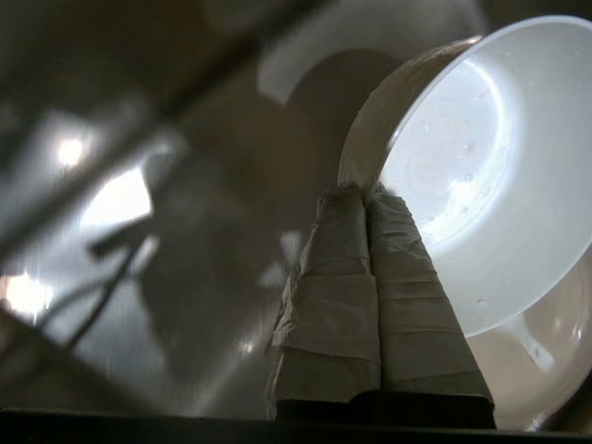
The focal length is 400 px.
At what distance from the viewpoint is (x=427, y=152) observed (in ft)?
0.620

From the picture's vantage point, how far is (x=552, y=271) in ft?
0.619

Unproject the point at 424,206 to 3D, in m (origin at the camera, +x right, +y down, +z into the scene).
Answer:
(0.066, -0.008, 0.201)

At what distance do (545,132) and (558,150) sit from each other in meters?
0.011

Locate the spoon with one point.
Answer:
(538,352)

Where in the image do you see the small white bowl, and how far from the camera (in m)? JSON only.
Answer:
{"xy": [507, 166], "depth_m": 0.199}

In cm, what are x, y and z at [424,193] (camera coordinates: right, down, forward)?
(6.6, -1.4, 19.8)

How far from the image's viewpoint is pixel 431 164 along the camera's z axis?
0.633 ft

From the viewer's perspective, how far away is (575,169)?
18.2 centimetres

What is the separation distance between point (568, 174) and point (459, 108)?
0.211 feet

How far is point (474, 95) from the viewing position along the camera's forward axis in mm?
180

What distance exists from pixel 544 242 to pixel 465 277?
0.143ft

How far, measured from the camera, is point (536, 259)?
0.640ft

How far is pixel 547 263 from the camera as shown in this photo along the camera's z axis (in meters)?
0.192

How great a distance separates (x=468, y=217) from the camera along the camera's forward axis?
0.687 ft
